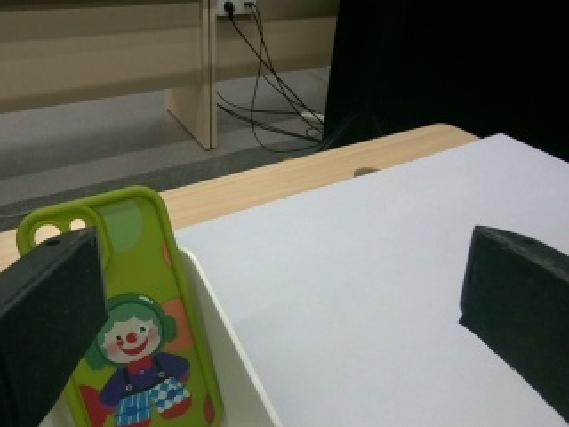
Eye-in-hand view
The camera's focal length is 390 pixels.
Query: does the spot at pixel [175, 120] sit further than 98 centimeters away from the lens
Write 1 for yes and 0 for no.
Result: 1
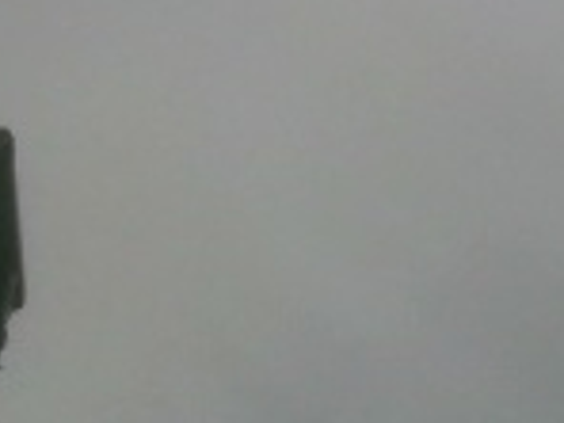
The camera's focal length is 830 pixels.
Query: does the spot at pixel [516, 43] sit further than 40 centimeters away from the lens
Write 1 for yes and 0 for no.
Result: 0
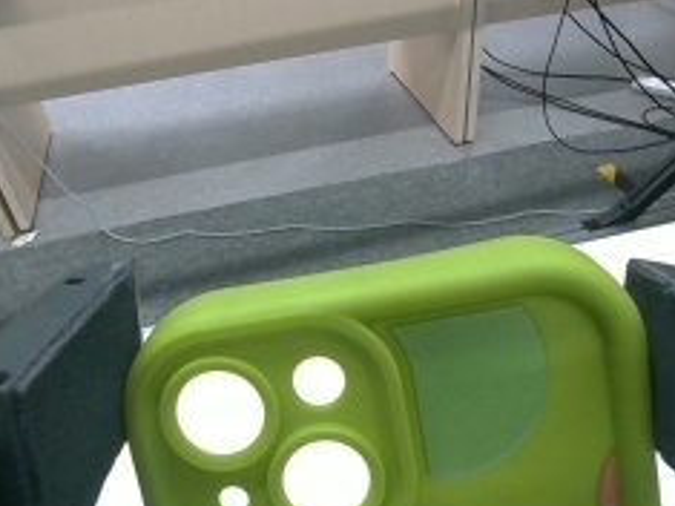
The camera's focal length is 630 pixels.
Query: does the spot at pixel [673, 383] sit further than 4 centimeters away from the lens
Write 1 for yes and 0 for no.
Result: 1
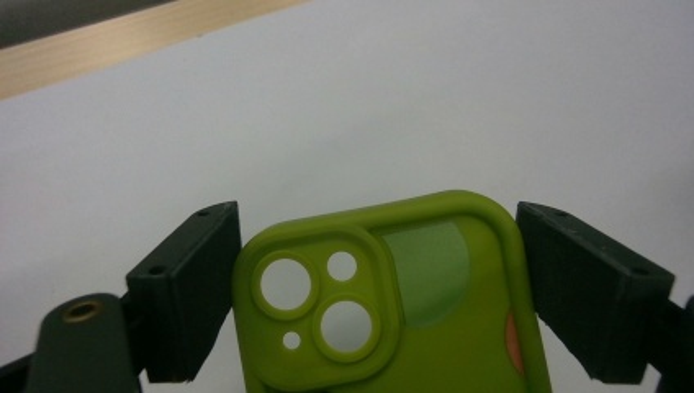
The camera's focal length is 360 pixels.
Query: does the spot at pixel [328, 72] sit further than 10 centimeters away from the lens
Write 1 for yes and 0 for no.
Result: 1
